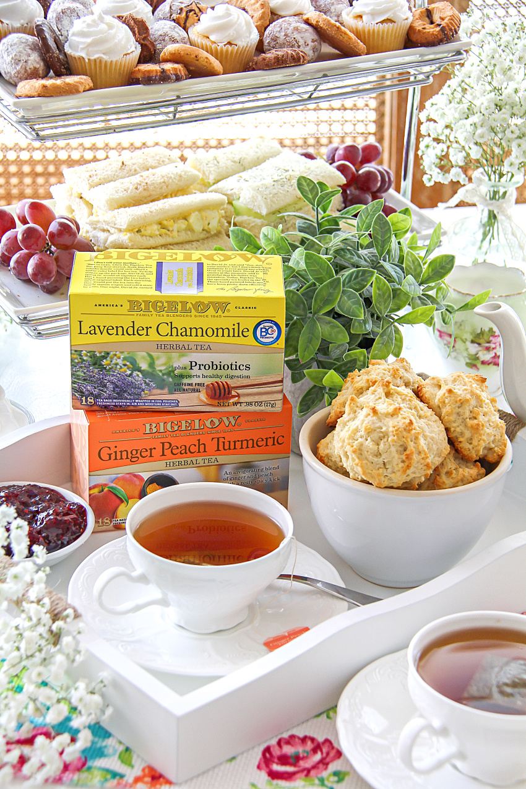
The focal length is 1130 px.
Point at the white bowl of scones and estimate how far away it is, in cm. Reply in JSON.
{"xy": [405, 471], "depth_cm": 60.2}
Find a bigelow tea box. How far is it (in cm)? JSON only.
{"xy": [175, 453], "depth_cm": 68.8}
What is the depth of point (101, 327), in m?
0.651
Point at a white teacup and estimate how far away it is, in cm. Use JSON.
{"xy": [194, 582], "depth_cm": 57.4}
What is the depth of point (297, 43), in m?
0.904
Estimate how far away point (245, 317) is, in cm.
65.3
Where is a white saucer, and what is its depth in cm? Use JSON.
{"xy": [189, 645], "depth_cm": 60.4}
